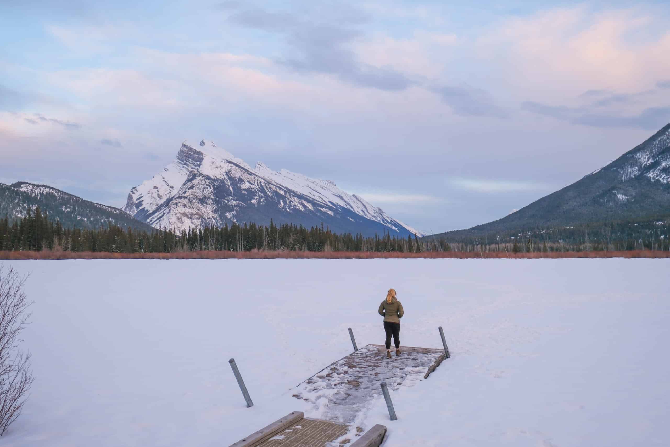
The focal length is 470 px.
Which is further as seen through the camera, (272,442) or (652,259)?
(652,259)

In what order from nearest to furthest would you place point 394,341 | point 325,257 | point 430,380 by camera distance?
point 430,380, point 394,341, point 325,257

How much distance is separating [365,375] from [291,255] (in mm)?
55788

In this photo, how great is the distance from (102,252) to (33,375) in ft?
186

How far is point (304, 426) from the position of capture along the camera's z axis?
28.2 ft

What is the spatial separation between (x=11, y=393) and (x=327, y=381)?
6.85m

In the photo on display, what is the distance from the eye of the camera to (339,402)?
9930mm

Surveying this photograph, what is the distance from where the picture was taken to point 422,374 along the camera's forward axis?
39.3ft

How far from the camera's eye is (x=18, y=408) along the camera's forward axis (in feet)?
29.5

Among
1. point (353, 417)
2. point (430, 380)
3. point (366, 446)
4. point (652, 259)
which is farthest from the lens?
point (652, 259)

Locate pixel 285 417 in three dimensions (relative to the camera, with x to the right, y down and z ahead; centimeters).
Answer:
(-93, 363, 877)

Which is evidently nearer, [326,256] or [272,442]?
[272,442]

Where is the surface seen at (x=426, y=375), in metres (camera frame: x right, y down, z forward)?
(2.33, 3.84, 11.84)

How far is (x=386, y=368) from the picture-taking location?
40.9 feet

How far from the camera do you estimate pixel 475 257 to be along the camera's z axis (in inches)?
2739

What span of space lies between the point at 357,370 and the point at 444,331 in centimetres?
670

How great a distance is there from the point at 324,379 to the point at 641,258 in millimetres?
58843

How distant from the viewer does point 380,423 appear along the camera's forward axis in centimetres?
886

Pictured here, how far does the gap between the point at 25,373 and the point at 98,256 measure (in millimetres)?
57659

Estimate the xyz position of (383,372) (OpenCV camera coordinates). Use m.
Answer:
(1.25, 3.87, 12.12)

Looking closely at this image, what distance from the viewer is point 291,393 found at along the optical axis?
35.2 ft

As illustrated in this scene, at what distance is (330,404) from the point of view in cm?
983

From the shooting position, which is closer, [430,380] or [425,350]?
[430,380]
